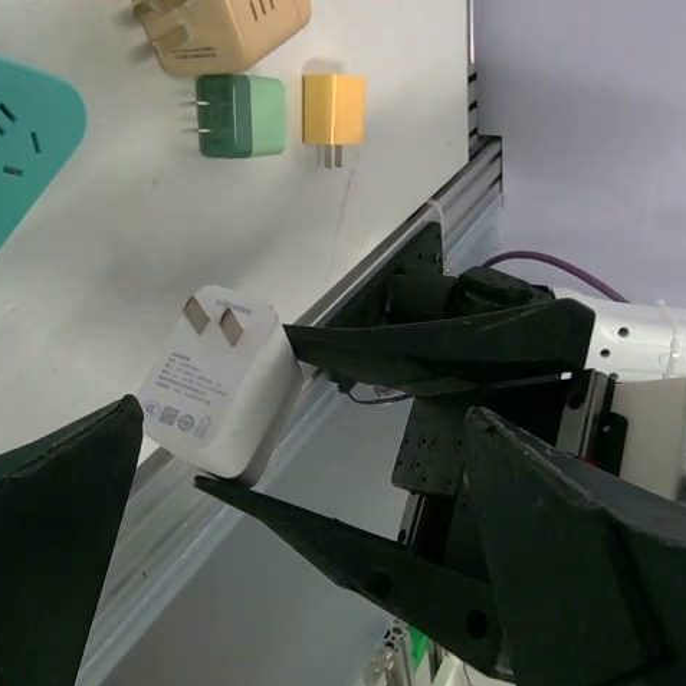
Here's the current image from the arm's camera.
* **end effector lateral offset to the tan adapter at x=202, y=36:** Left: 5 cm
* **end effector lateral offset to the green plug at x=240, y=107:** Left: 4 cm
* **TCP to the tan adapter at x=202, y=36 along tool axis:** 18 cm
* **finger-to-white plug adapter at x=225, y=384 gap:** 4 cm
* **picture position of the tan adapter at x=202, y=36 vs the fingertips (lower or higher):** Higher
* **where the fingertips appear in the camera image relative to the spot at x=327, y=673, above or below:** Above
